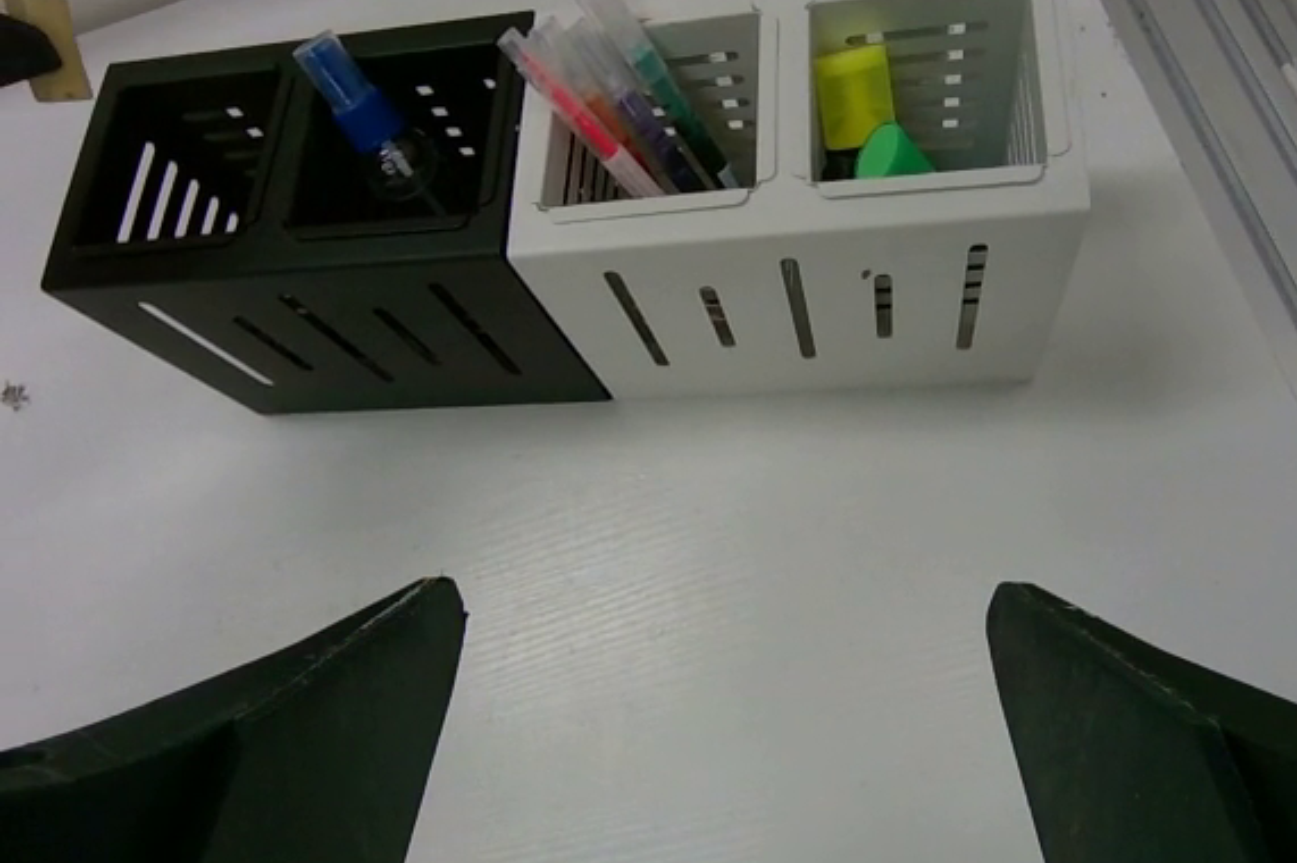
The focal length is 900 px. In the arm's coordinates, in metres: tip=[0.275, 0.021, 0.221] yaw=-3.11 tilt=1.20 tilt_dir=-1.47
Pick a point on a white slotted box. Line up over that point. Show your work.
White slotted box: pixel (796, 300)
Spot straight below the gripper: (826, 709)
Gap right in the picture ≈ 0.000 m
Gap up in the picture ≈ 0.136 m
Picture right, in the arm's axes = (cos(yaw), sin(yaw)) = (cos(-3.11), sin(-3.11)) = (-1.000, -0.032)
Picture up, in the arm's axes = (-sin(yaw), cos(yaw)) = (0.032, -1.000)
Move = gap right · picture right + gap up · picture up = 0.000 · (-1.000, -0.032) + 0.136 · (0.032, -1.000) = (0.004, -0.136) m
Goal = tip + move = (0.275, 0.021) + (0.004, -0.136) = (0.279, -0.115) m
Distance to move = √(0.004² + (-0.136)²) = 0.136 m
Lined up to begin with (within 0.02 m)? 0.136 ≥ 0.02, so no
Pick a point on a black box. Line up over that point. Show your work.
Black box: pixel (298, 275)
Spot straight below the gripper: (826, 709)
Gap right in the picture ≈ -0.172 m
Gap up in the picture ≈ 0.142 m
Picture right, in the arm's axes = (cos(yaw), sin(yaw)) = (cos(-3.11), sin(-3.11)) = (-1.000, -0.032)
Picture up, in the arm's axes = (-sin(yaw), cos(yaw)) = (0.032, -1.000)
Move = gap right · picture right + gap up · picture up = -0.172 · (-1.000, -0.032) + 0.142 · (0.032, -1.000) = (0.177, -0.136) m
Goal = tip + move = (0.275, 0.021) + (0.177, -0.136) = (0.452, -0.115) m
Distance to move = √(0.177² + (-0.136)²) = 0.223 m
Lined up to begin with (within 0.02 m)? 0.223 ≥ 0.02, so no
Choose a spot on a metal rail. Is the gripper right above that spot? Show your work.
Metal rail: pixel (1273, 162)
Spot straight below the gripper: (826, 709)
Gap right in the picture ≈ 0.217 m
Gap up in the picture ≈ 0.246 m
Picture right, in the arm's axes = (cos(yaw), sin(yaw)) = (cos(-3.11), sin(-3.11)) = (-1.000, -0.032)
Picture up, in the arm's axes = (-sin(yaw), cos(yaw)) = (0.032, -1.000)
Move = gap right · picture right + gap up · picture up = 0.217 · (-1.000, -0.032) + 0.246 · (0.032, -1.000) = (-0.209, -0.253) m
Goal = tip + move = (0.275, 0.021) + (-0.209, -0.253) = (0.066, -0.232) m
Distance to move = √((-0.209)² + (-0.253)²) = 0.328 m
Lined up (within 0.02 m)? 0.328 ≥ 0.02, so no
